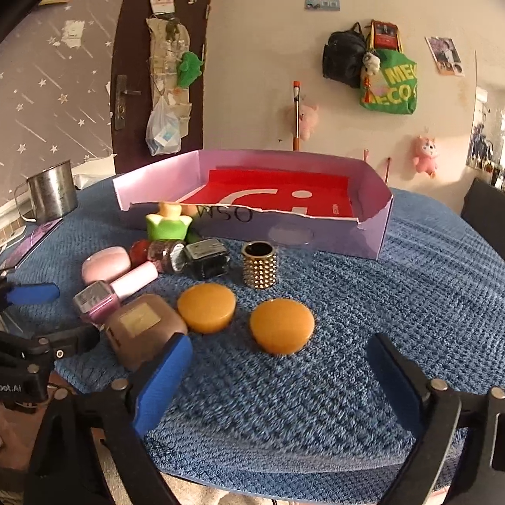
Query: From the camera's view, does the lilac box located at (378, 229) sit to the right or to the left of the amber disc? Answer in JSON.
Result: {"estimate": "right"}
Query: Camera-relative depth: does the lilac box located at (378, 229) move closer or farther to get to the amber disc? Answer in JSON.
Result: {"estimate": "closer"}
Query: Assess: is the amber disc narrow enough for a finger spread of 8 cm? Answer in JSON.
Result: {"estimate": true}
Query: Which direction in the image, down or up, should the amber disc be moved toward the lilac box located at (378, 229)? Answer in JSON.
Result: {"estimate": "up"}
